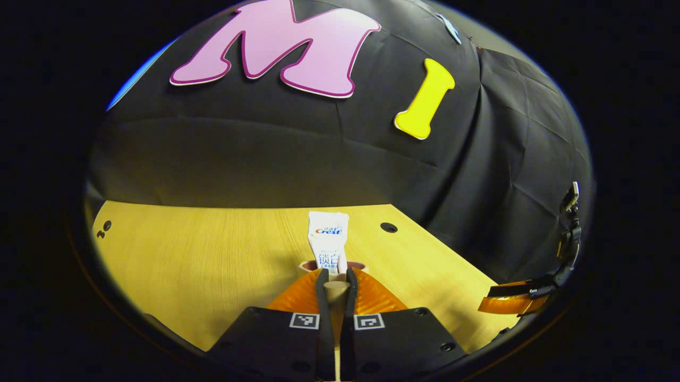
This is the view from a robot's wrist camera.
The z-distance from the camera to point column 242, row 112 is 9.4 inches.
The actual distance between point column 440, row 235 and point column 367, row 81 is close to 29.8 inches.
The photo places point column 434, row 294 at a depth of 10.1 inches.
Of point column 440, row 235 and point column 367, row 81, the one nearer the lens is point column 367, row 81.
